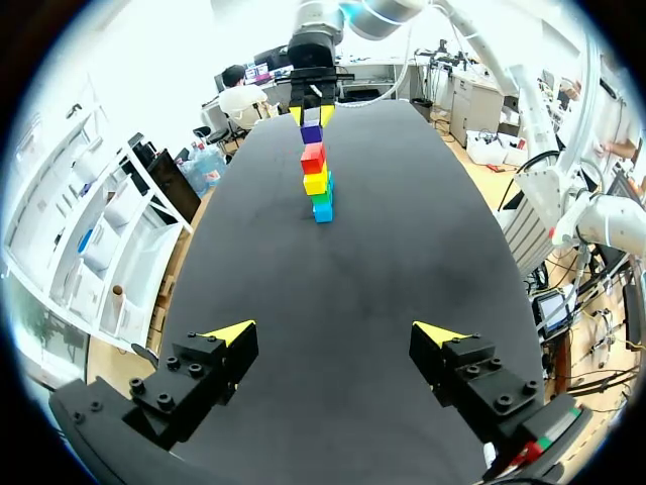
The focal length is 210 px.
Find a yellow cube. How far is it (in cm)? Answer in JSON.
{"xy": [315, 182], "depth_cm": 34.0}
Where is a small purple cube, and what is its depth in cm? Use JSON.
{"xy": [310, 130], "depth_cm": 30.6}
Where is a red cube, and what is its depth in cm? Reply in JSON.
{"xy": [313, 159], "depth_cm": 32.3}
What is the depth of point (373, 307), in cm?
29.4
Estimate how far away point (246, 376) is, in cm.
25.9
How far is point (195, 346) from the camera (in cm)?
6.1
